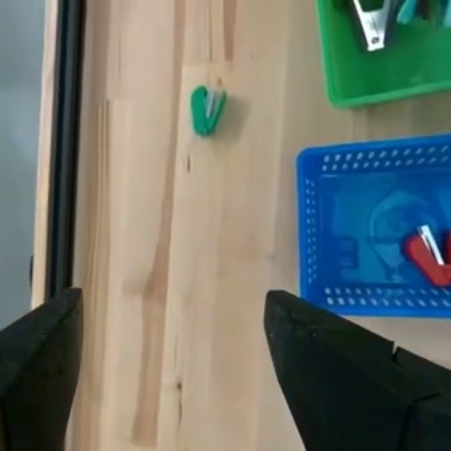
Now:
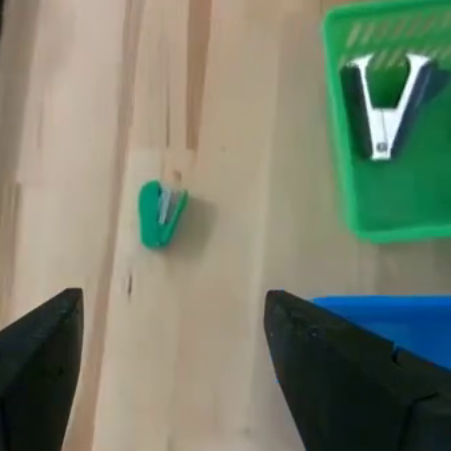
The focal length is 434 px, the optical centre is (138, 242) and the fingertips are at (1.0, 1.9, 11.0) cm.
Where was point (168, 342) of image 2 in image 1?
[217, 201]
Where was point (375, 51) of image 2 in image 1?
out of view
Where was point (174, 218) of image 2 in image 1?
[216, 111]
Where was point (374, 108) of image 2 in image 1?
[364, 11]
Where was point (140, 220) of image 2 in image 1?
[193, 116]
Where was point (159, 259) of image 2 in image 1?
[208, 143]
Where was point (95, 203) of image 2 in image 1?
[161, 108]
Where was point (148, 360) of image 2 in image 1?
[203, 215]
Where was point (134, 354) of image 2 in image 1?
[193, 211]
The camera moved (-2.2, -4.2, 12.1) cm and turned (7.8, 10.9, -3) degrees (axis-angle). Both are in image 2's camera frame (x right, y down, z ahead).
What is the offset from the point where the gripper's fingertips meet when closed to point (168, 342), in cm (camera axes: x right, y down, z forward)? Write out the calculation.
Same point in image 1: (217, 201)
Lens distortion: small
Corrected for the turn = (217, 201) rotated by (-7.8, -10.9, 3) degrees = (134, 263)
Shift in y = 263 - 342 = -79 px
Pixels from centre = 263 - 242 = 21 px
Depth = (focal length · move down - pixels from centre · move ahead) / shift = (434 · (-4.2) - 21 · 12.1) / (-79) = (-1822.8 - 254.1) / (-79) = -2076.9 / (-79) = 26.3 cm
Right of the camera = (x - centre x) · depth / focal length = (168 - 138) · 26.3 / 434 = 1.8 cm
Down from the camera = (y - centre y) · depth / focal length = (342 - 242) · 26.3 / 434 = 6.1 cm
From the fingertips = (right, down, depth) - fingertips = (1.8, 6.1, 26.3) - (1.0, 1.9, 11.0) = (0.8, 4.2, 15.3) cm
Would closing now pinch that exact spot? no
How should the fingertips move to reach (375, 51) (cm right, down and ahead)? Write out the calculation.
Same point in image 1: out of view, so can't triangulate
Depth by eye ≈ 22.9 cm
Right of the camera ≈ 12.7 cm
Down from the camera ≈ -10.3 cm
From the fingertips = (right, down, depth) - fingertips = (12.7, -10.3, 22.9) - (1.0, 1.9, 11.0) = (11.7, -12.2, 11.9) cm
Would closing now pinch that exact spot? no
